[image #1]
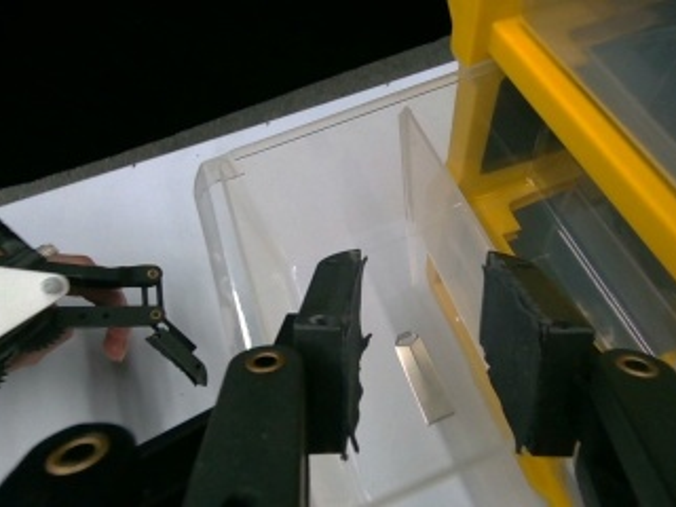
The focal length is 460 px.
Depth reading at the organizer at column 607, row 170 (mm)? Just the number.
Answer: 119
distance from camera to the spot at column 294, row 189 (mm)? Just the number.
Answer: 185
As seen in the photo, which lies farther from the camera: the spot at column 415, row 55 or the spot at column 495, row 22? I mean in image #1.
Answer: spot at column 415, row 55
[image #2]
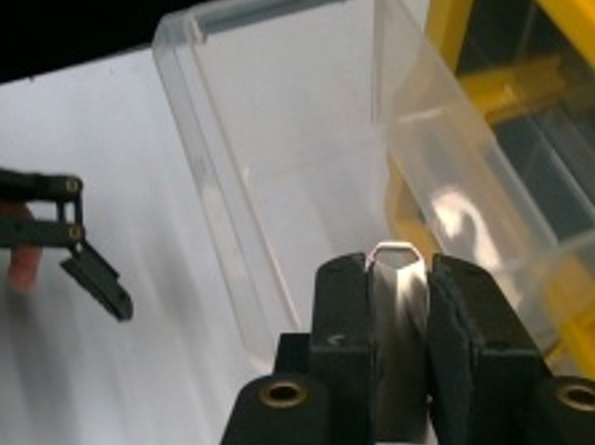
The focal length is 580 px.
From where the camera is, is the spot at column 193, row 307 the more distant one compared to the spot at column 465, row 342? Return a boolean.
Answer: True
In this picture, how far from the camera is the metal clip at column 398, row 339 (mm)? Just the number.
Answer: 89
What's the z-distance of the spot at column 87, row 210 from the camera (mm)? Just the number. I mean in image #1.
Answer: 414
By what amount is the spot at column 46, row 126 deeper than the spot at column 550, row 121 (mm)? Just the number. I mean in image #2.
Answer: 167
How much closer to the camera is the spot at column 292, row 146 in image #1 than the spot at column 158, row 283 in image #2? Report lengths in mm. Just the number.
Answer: 194
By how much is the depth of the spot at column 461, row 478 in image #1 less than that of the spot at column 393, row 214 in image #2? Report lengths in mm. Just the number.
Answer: 74
